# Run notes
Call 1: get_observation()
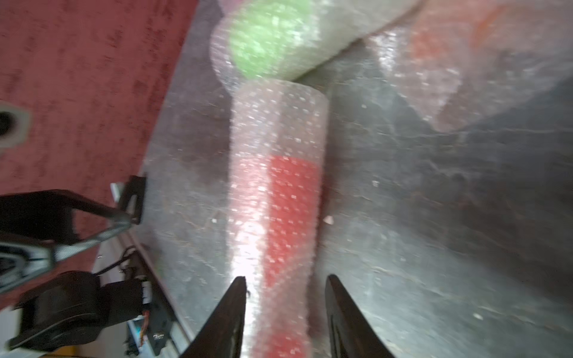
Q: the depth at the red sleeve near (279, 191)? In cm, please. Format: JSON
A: {"answer_cm": 17.6}
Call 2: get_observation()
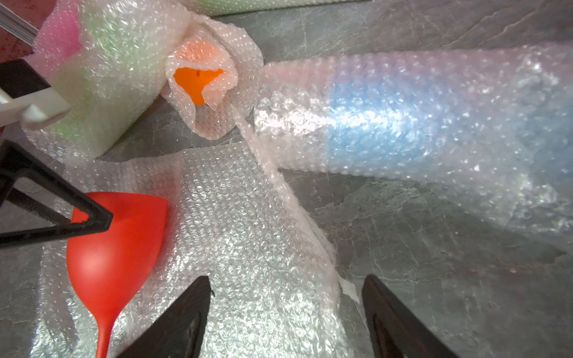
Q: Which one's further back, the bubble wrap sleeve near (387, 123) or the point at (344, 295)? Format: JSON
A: {"answer": "point at (344, 295)"}
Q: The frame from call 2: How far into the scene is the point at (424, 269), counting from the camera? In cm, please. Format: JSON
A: {"answer_cm": 17.0}
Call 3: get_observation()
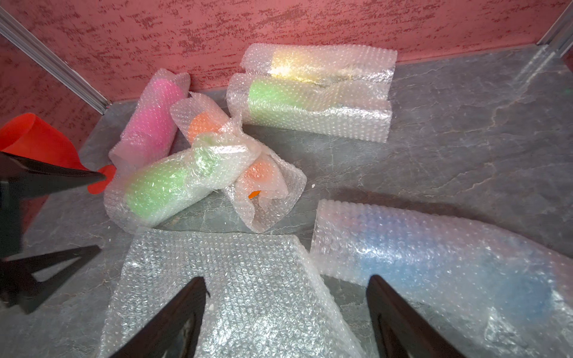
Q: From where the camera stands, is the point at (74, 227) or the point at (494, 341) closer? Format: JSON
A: {"answer": "point at (494, 341)"}
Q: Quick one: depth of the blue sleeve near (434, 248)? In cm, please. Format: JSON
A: {"answer_cm": 20.6}
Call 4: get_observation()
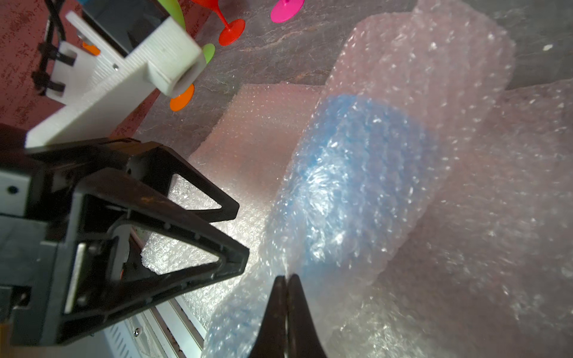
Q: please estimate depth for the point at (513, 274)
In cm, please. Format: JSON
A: {"answer_cm": 13.8}
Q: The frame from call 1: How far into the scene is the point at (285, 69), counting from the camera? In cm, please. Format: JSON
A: {"answer_cm": 21.9}
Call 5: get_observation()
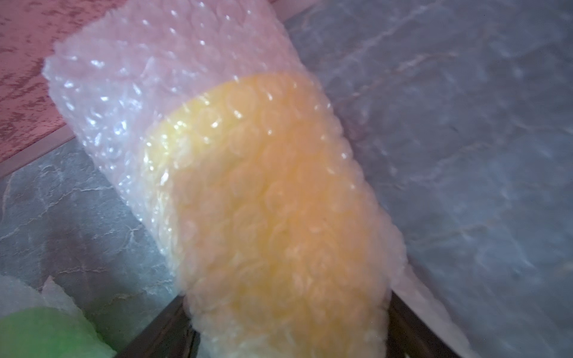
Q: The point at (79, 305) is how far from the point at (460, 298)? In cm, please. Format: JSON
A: {"answer_cm": 31.0}
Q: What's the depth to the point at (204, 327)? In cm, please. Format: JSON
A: {"answer_cm": 7.3}
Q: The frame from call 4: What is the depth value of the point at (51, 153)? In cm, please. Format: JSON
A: {"answer_cm": 8.7}
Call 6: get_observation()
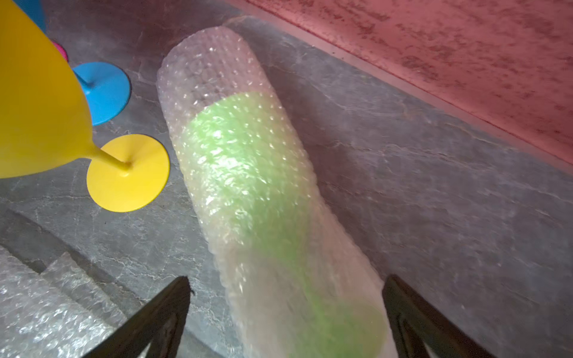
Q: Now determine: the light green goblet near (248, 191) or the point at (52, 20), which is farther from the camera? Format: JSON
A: {"answer": "point at (52, 20)"}
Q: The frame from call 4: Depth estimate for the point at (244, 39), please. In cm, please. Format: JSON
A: {"answer_cm": 44.2}
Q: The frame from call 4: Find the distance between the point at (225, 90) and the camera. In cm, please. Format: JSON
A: {"answer_cm": 40.9}
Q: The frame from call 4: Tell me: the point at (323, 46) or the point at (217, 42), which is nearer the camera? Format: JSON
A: {"answer": "point at (323, 46)"}
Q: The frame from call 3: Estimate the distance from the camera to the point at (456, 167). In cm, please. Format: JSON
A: {"answer_cm": 32.1}
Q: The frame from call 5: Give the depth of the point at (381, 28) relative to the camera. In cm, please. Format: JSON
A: {"answer_cm": 13.1}
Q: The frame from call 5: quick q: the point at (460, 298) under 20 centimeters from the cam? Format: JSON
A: {"answer": true}
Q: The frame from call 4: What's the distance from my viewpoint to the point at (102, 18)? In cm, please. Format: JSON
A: {"answer_cm": 9.4}
